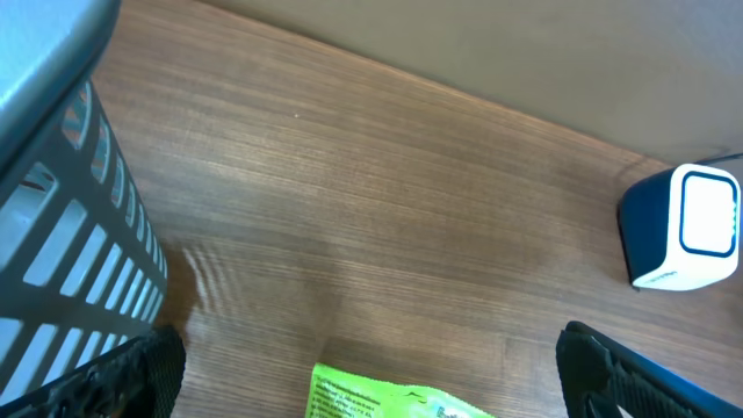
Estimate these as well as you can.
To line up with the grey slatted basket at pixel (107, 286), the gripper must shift left.
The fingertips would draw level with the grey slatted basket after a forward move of 7 cm.
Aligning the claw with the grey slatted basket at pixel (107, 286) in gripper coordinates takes 12 cm to the left and 3 cm down.
